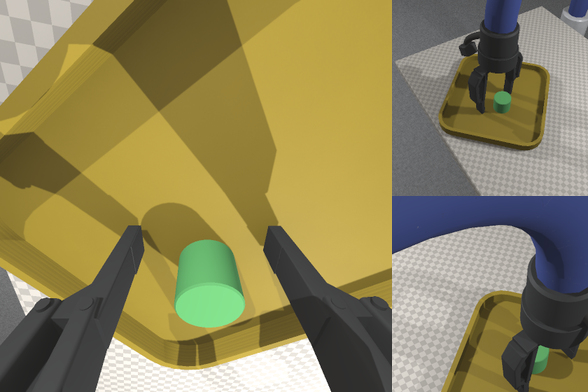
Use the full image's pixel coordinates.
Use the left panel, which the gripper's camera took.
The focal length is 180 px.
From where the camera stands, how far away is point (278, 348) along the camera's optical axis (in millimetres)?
190

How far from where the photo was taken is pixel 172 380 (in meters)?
0.226

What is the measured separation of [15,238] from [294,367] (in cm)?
29.5

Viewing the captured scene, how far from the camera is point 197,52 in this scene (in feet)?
0.252

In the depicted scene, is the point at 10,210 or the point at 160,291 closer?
the point at 10,210

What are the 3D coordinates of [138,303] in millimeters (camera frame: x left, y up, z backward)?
(47, -89, -153)

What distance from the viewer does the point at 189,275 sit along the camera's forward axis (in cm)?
10.0

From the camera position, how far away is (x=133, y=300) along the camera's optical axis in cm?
15.1

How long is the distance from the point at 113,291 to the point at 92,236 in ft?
0.192

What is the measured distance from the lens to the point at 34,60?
0.081 m

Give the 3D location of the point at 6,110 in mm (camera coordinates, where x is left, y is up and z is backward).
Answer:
(75, 34, -73)

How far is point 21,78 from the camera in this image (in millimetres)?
84

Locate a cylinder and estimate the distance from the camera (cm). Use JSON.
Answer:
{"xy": [208, 285], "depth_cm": 9.2}

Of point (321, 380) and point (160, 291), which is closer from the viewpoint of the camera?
point (160, 291)

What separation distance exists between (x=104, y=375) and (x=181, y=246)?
226mm

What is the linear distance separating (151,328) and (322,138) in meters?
0.199

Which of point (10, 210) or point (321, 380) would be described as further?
point (321, 380)

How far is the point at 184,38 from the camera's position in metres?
0.075

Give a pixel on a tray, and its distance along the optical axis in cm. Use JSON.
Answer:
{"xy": [204, 158], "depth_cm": 9.7}
